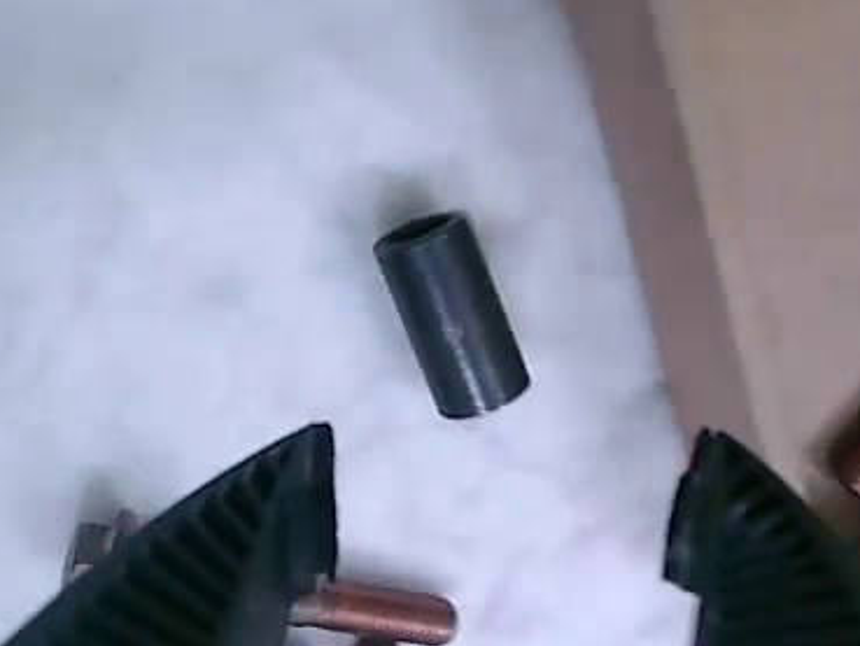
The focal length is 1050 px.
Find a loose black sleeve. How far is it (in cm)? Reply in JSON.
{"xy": [450, 316], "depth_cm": 17.8}
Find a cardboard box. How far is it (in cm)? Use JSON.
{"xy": [840, 80], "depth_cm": 19.8}
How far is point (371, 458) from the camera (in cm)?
19.7
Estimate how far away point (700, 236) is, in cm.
16.7
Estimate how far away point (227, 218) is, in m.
0.18
